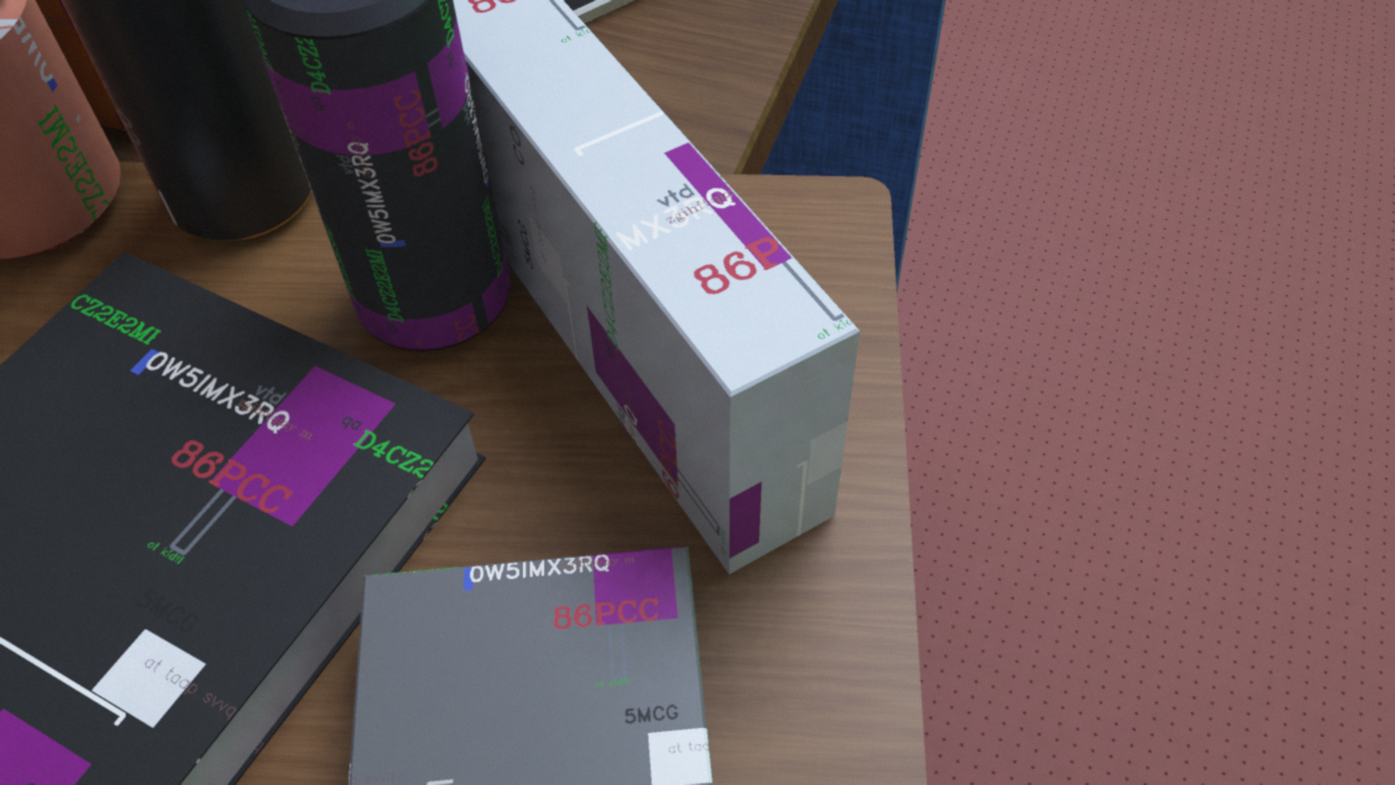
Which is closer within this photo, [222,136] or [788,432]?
[788,432]

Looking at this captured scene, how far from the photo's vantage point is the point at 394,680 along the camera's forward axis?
321 mm

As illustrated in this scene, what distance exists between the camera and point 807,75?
1.01 meters

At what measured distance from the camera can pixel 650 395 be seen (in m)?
0.36

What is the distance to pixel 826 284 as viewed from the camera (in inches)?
17.12

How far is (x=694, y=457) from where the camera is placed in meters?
0.35

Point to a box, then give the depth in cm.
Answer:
[661,281], 31.9 cm

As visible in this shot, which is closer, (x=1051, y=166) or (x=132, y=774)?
(x=132, y=774)

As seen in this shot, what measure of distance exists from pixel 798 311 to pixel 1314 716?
3.587 ft

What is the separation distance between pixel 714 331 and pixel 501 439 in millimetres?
115

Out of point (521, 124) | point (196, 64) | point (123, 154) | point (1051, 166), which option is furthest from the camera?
point (1051, 166)

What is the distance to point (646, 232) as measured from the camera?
32.9 centimetres

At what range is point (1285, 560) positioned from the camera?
129.2 cm

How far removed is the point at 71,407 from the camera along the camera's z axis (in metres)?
0.38

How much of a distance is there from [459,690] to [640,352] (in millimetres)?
101

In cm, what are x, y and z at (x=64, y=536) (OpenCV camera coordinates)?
(-17.7, 4.0, 35.2)

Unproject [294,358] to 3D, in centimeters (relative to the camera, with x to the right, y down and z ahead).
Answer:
(-12.4, -1.1, 38.8)

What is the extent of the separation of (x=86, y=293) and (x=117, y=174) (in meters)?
0.07
